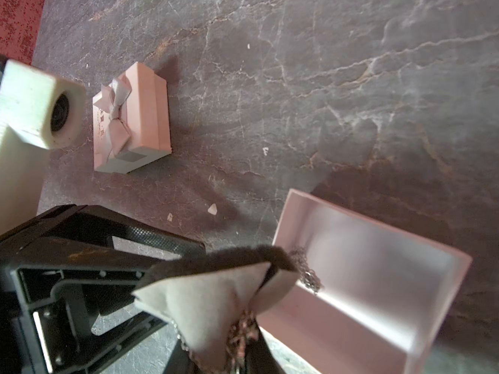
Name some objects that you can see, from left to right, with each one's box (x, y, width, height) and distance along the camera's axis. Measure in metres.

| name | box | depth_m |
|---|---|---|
| gift box with bow | [92, 62, 79, 111] | 0.213 |
| silver chain necklace | [289, 247, 33, 48] | 0.159 |

